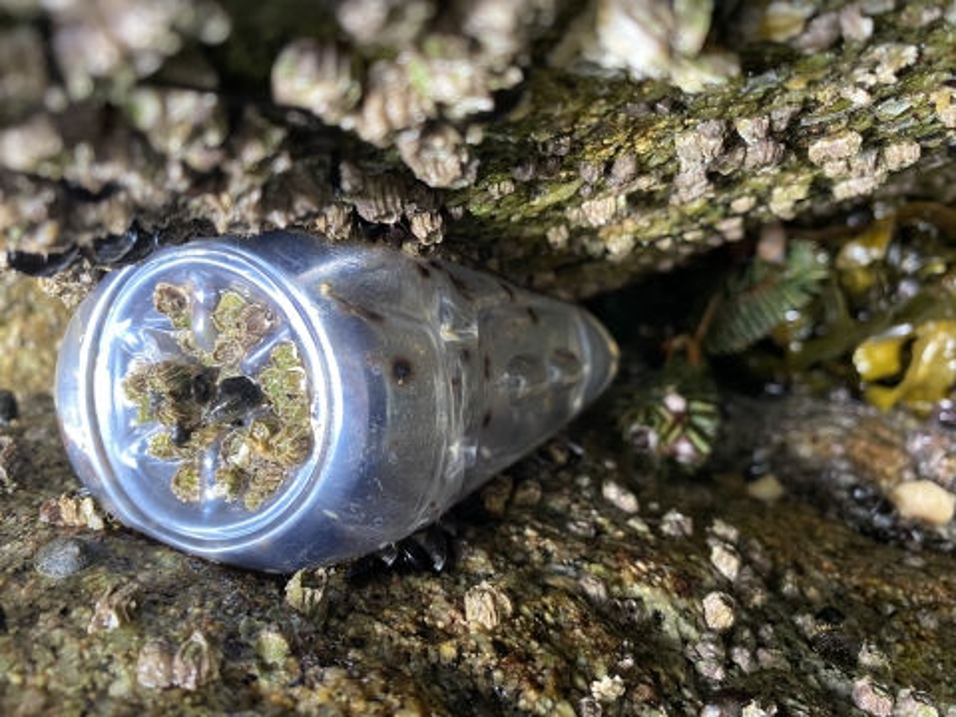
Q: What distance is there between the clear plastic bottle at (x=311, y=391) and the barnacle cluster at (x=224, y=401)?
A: 0.8 inches
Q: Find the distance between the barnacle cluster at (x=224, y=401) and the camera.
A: 10.6 inches
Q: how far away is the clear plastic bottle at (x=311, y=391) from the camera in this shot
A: 10.3 inches
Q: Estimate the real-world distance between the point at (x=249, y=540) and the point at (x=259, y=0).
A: 4.3 inches
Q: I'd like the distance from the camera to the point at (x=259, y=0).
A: 8.1 inches
